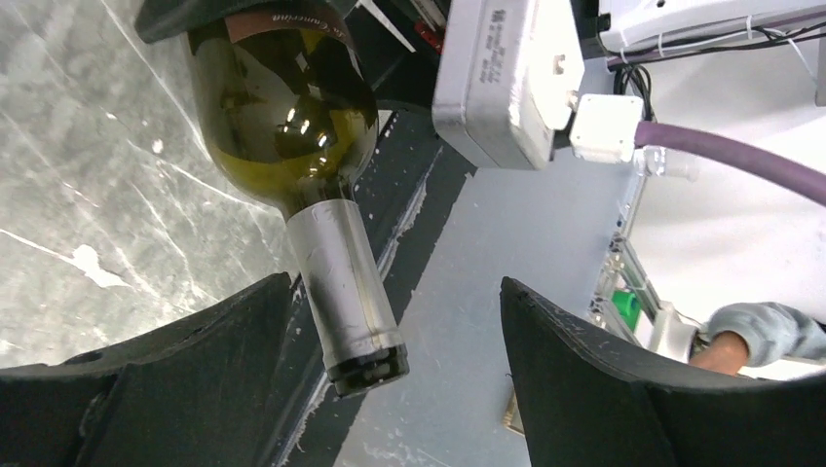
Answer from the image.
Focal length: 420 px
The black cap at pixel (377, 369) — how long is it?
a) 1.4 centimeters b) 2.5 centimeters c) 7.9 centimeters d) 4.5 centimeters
b) 2.5 centimeters
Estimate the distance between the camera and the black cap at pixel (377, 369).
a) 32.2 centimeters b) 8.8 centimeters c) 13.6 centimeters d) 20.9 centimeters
c) 13.6 centimeters
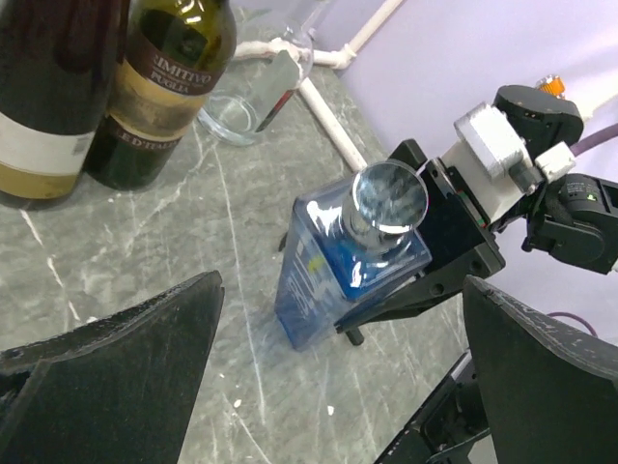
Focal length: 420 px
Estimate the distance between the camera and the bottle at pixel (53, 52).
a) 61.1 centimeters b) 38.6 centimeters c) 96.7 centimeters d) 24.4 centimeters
d) 24.4 centimeters
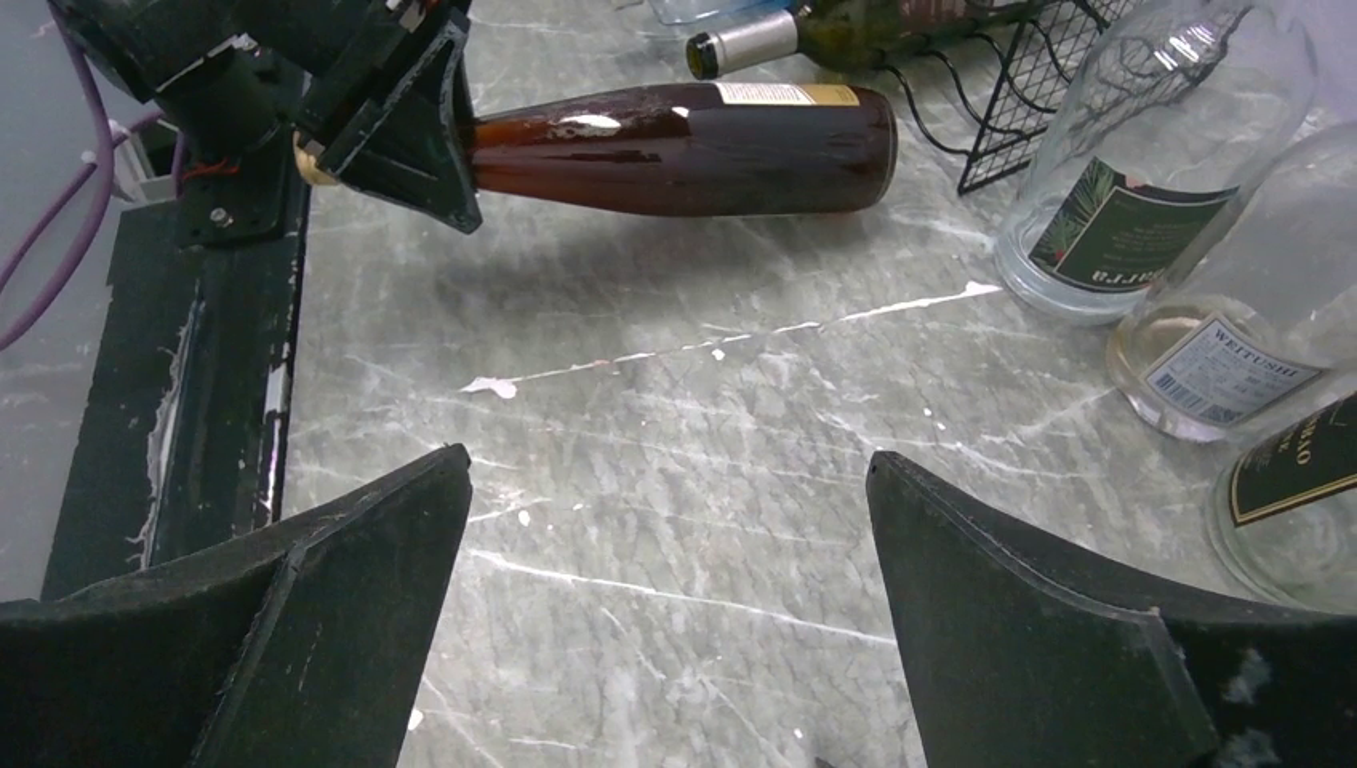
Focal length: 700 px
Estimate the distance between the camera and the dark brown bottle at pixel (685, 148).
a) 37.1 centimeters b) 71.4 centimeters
a) 37.1 centimeters
